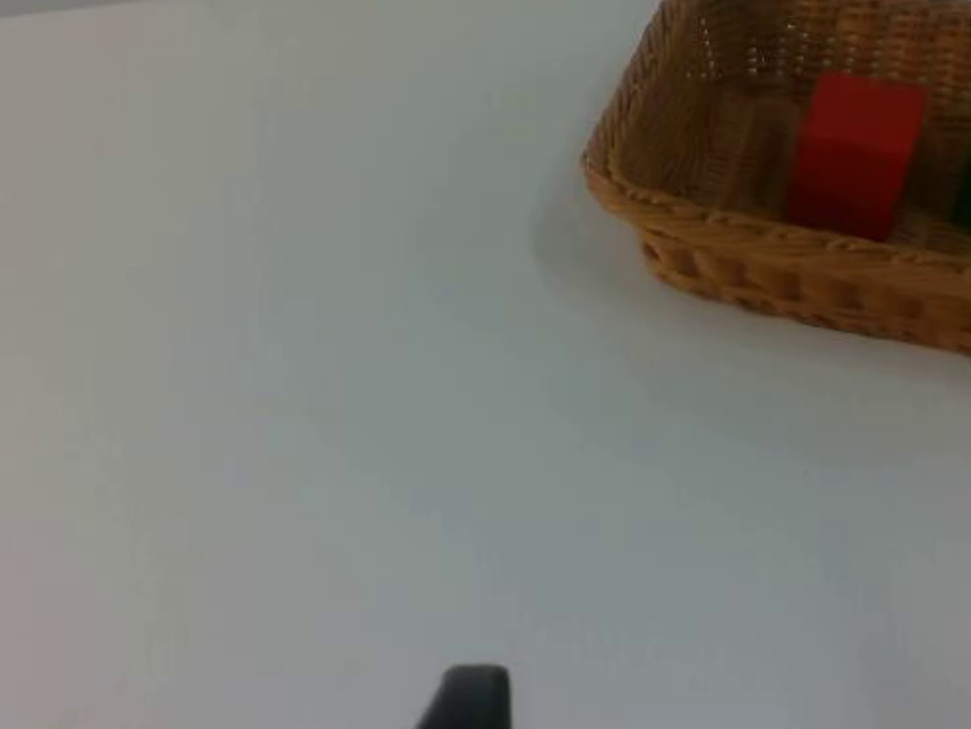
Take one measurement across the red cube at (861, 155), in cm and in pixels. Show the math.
True span ≈ 4.7 cm
Endpoints: (797, 143), (907, 165)
Span in the image = √((907 − 797)² + (165 − 143)²) = 112 px
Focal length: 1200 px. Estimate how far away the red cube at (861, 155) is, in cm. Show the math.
Depth = focal length × true span / span in the image = 1200 × 4.7 / 112 = 50.4 cm
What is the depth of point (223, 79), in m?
0.67
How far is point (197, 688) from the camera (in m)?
0.43
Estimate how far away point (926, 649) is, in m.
0.43
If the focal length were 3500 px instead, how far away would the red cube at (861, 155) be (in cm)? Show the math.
Depth = focal length × true span / span in the image = 3500 × 4.7 / 112 = 146.9 cm
